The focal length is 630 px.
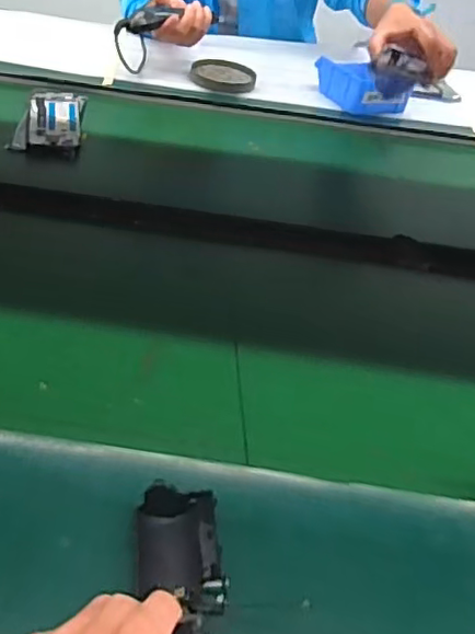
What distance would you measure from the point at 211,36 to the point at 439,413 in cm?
86.2

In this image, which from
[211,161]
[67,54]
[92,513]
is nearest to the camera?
[92,513]

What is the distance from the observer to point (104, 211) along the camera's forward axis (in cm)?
72.8

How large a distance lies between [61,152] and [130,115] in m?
0.217

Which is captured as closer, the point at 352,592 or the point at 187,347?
the point at 352,592

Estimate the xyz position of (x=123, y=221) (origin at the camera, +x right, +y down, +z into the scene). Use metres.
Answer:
(-0.133, -0.111, 0.730)

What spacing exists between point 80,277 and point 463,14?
6.802ft

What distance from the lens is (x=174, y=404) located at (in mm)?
578

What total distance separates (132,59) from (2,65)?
8.95 inches

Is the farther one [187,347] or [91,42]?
[91,42]

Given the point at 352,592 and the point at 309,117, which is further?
the point at 309,117

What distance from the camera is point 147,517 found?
478 millimetres

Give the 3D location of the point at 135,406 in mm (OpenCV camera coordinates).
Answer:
(-89, 70, 566)

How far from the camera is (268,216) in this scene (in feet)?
4.140

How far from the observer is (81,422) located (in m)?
0.543

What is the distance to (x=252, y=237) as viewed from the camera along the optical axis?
767 millimetres

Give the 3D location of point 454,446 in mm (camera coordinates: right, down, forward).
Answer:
(169, 93, 605)

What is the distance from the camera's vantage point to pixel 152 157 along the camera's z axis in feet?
3.800

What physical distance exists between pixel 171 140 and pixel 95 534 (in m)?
0.722

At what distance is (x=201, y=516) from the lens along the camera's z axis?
0.476 metres

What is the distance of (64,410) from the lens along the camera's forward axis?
543mm

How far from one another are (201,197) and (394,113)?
37.9 centimetres

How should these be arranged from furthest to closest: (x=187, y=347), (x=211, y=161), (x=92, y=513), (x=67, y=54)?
1. (x=211, y=161)
2. (x=67, y=54)
3. (x=187, y=347)
4. (x=92, y=513)
